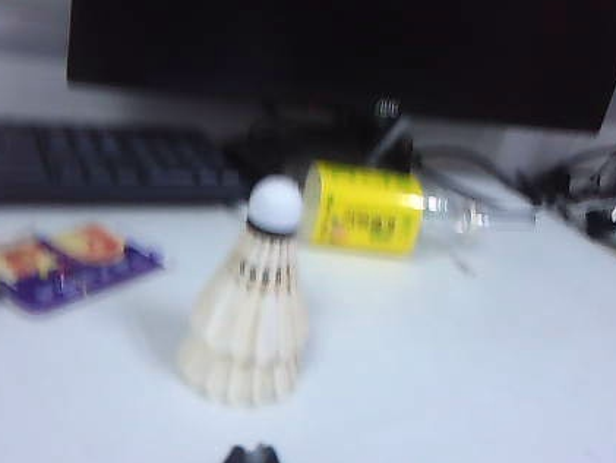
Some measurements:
front-most of the point at (x=262, y=264), the point at (x=324, y=134) = point at (x=262, y=264)
the point at (x=436, y=167) distance from the point at (x=493, y=317) (cm) = 31.3
camera-to-point at (x=334, y=452) distance (cm) = 32.6
the point at (x=493, y=317) camera depth (cm) = 48.0
the point at (x=596, y=230) depth (from camera) (cm) = 76.5
nearer to lens (the point at (x=436, y=167) / the point at (x=158, y=113)) = point at (x=158, y=113)
true distance the point at (x=334, y=452) to the point at (x=324, y=134) (cm) = 40.2
